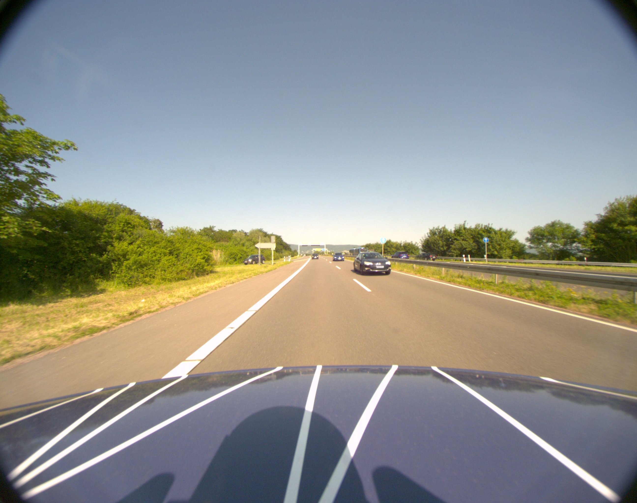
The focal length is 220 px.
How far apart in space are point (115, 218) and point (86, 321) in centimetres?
1233

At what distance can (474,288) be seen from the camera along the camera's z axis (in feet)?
29.4

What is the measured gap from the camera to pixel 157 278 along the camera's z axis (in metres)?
13.3

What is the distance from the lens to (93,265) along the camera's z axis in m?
12.2

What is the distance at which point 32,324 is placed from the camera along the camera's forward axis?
620 centimetres

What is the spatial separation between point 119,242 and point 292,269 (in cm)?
1331

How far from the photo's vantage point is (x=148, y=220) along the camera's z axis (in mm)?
57119

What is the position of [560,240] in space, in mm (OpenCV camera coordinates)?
(34103, -1942, 31721)

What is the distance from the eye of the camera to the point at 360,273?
53.4 feet

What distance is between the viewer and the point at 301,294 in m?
8.80

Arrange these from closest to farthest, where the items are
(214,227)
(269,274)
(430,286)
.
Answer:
1. (430,286)
2. (269,274)
3. (214,227)

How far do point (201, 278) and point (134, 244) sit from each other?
4.52 m

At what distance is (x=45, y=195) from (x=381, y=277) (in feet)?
51.8

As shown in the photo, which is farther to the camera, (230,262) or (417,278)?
(230,262)

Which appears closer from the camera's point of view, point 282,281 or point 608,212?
point 282,281

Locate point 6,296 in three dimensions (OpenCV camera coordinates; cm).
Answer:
(-1483, 199, 1057)

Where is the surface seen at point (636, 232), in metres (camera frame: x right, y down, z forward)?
(36.77, -2.54, 25.99)

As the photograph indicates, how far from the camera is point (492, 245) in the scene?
39.6m

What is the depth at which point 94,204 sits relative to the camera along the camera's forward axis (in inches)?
596

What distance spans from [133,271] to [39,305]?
138 inches

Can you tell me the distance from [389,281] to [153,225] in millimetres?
70415

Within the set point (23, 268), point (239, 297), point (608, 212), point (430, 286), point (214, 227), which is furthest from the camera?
point (214, 227)
